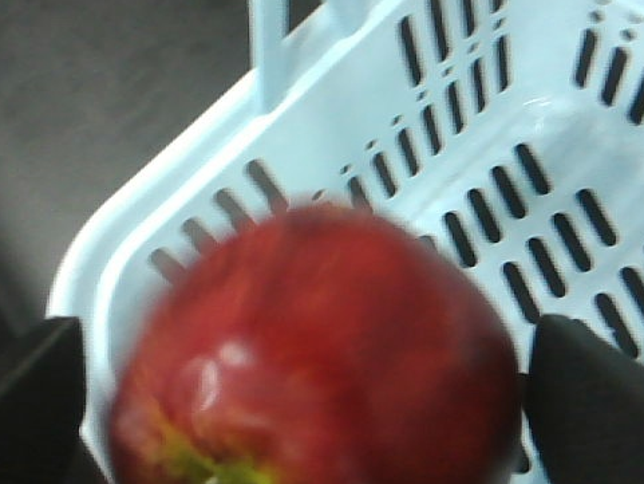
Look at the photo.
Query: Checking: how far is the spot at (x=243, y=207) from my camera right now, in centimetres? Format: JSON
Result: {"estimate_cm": 25.5}
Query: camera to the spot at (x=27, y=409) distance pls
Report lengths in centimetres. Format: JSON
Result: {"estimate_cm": 9.7}
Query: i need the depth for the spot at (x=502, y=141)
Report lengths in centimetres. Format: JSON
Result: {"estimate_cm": 34.9}
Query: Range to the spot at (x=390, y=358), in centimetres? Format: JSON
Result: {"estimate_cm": 9.6}
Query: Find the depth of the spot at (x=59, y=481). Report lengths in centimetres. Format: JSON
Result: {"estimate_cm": 11.1}
